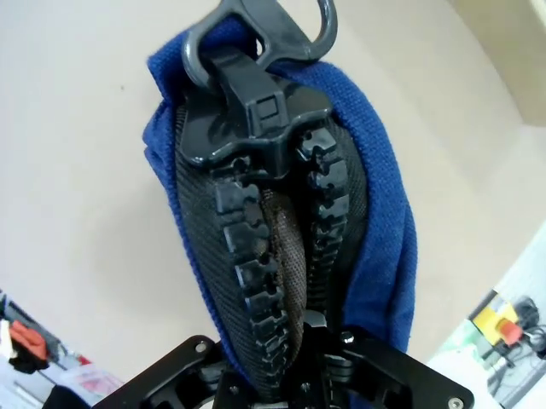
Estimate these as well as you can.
A straight line from the surface at (268, 309) to the surface at (455, 236) would be 26 cm long.
The distance from the camera to the surface at (455, 236) is 26 cm.
The camera sees the surface at (241, 186) at a depth of 7 cm.
The surface at (442, 34) lies at roughly 20 cm from the camera.
Looking at the surface at (134, 235) and the surface at (397, 308), what sits nearer the lens is the surface at (397, 308).
The estimated depth of the surface at (268, 309) from the camera is 7 cm.
